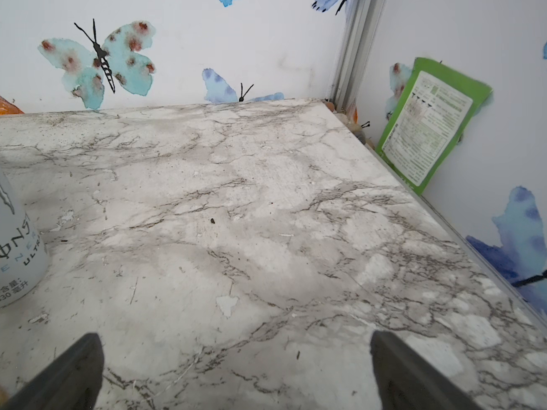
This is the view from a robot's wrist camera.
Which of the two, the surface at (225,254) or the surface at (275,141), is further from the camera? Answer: the surface at (275,141)
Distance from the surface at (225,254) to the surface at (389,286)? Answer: 0.129 meters
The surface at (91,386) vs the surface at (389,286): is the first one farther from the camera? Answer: no
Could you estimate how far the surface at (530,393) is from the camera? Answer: 0.199 meters
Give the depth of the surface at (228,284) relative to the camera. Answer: 0.212 meters
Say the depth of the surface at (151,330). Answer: 0.179 meters
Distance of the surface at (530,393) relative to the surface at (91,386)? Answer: 0.243 meters
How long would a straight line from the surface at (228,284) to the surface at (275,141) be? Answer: 0.207 meters
